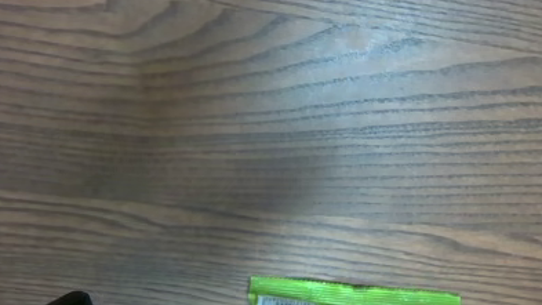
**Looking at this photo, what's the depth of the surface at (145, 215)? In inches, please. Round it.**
11 in

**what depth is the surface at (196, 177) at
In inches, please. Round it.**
11 in

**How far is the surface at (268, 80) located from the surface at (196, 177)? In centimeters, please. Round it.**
7 cm

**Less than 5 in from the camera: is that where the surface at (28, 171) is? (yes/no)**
No

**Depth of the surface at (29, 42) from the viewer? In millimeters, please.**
270 mm

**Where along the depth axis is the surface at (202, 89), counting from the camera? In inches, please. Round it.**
11 in

